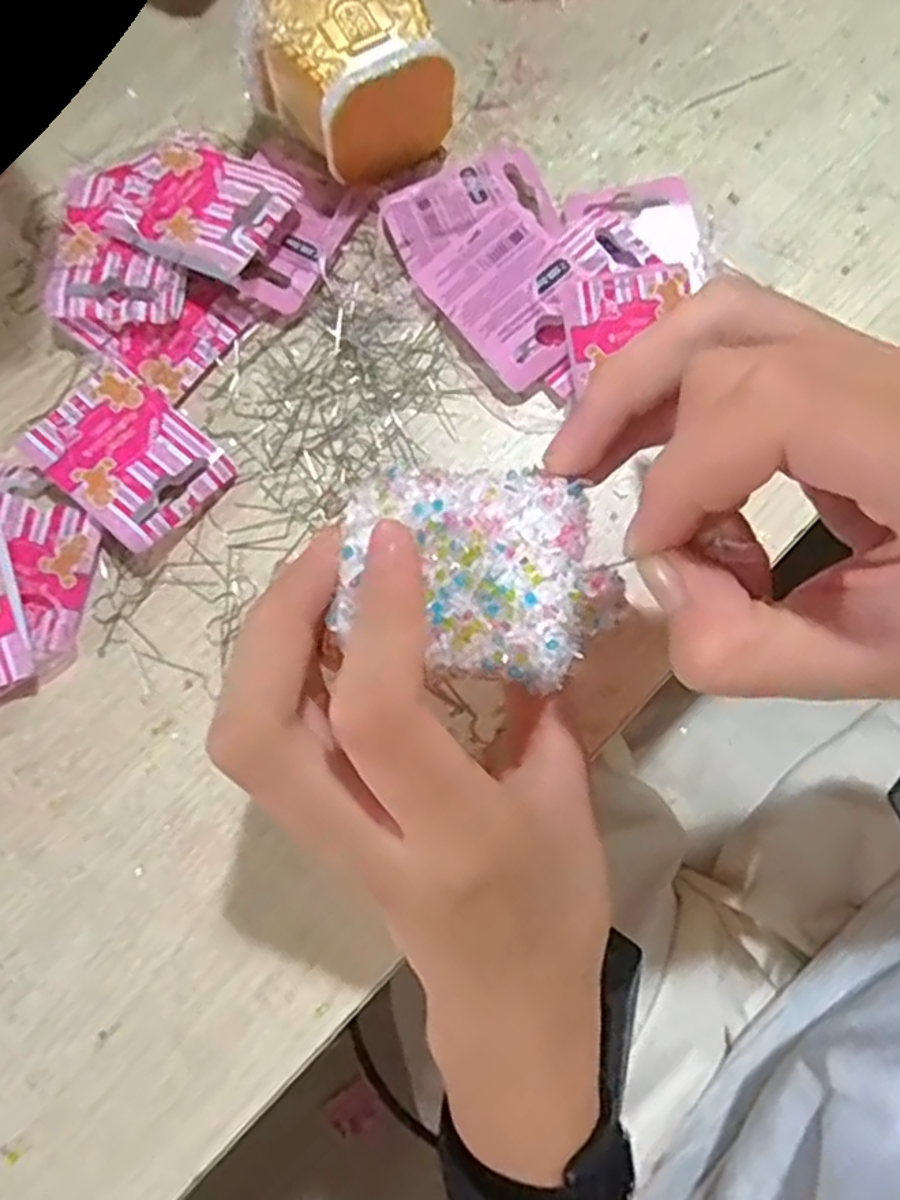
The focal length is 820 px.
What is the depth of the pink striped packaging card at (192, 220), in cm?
29.2
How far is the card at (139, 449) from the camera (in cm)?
27.6
